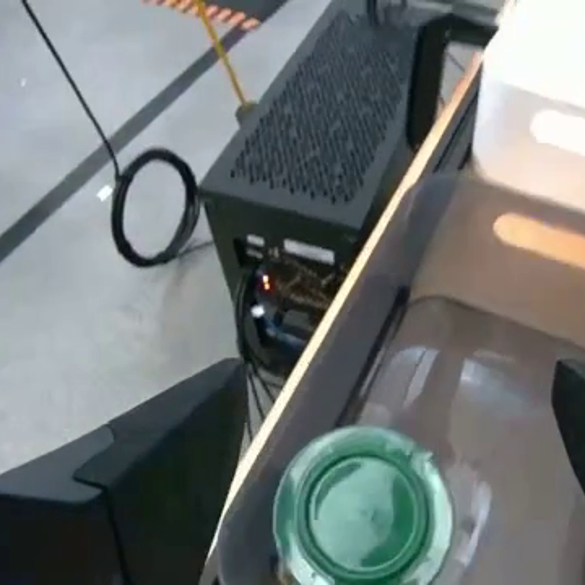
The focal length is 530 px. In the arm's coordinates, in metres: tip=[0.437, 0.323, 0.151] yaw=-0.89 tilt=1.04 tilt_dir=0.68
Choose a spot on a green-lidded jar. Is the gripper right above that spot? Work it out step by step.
Green-lidded jar: at (364, 504)
Spot straight below the gripper: (392, 450)
Gap right in the picture: about -0.007 m
Gap up in the picture: about -0.014 m
Picture right, in the arm's axes = (cos(yaw), sin(yaw)) = (cos(-0.89), sin(-0.89)) = (0.629, -0.777)
Picture up, in the arm's axes = (-sin(yaw), cos(yaw)) = (0.777, 0.629)
Move = gap right * picture right + gap up * picture up = -0.007 * (0.629, -0.777) + (-0.014) * (0.777, 0.629) = (-0.015, -0.003) m
Target = tip + move = (0.437, 0.323) + (-0.015, -0.003) = (0.422, 0.320) m
Distance to move = sqrt((-0.015)^2 + (-0.003)^2) = 0.015 m
Lined up (within 0.02 m)? 0.015 < 0.02, so yes
